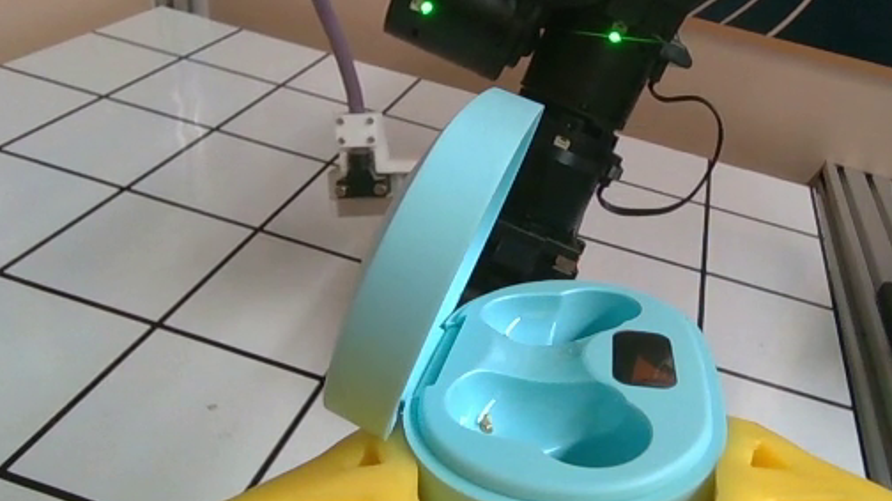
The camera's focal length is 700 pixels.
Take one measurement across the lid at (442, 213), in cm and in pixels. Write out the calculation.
True size: about 4.8 cm
Endpoints: (347, 418), (500, 91)
Apparent size = sqrt((500 - 347)^2 + (418 - 91)^2) = 361 px
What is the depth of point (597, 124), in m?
0.33
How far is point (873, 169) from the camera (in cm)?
72.5
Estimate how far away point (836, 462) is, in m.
0.39
